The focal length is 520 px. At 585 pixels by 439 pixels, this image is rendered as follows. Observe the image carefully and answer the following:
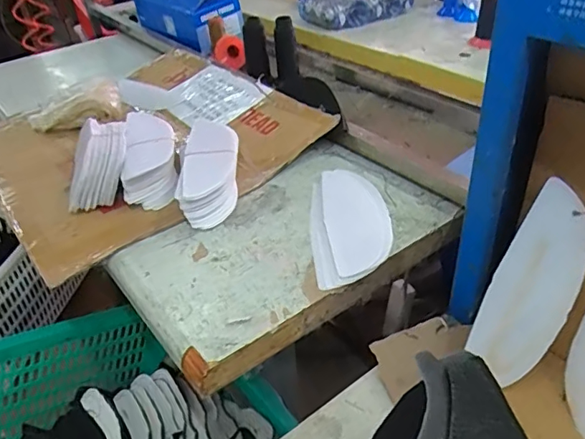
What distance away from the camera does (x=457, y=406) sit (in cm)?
23.3

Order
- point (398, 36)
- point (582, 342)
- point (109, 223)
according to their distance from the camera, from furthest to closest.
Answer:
point (398, 36)
point (109, 223)
point (582, 342)

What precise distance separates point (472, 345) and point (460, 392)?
30.2cm

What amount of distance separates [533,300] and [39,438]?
750mm

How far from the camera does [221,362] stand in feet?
1.667

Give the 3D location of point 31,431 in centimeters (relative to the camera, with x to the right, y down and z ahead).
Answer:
(-41.2, 33.5, 81.8)

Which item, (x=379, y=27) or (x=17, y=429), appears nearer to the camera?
(x=17, y=429)

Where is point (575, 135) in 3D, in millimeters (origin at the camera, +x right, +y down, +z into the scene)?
(258, -76, 473)

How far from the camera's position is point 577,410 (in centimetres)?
47.8

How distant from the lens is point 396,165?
762mm

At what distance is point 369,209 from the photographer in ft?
2.235

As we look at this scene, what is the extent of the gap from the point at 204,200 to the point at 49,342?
339 millimetres

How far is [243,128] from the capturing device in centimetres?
86.9

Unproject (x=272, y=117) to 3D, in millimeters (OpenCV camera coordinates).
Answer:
(-35, -173, 878)

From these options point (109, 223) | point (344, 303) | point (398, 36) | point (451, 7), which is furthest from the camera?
point (451, 7)

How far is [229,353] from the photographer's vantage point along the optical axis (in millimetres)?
516

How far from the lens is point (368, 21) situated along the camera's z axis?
1124 millimetres

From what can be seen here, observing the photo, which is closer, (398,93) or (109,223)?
(109,223)

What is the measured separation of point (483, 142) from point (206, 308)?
1.087 ft

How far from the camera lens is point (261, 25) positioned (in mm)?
1003

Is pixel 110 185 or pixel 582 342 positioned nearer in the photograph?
pixel 582 342

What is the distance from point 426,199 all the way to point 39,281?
2.534ft

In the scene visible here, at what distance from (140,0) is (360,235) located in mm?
1000
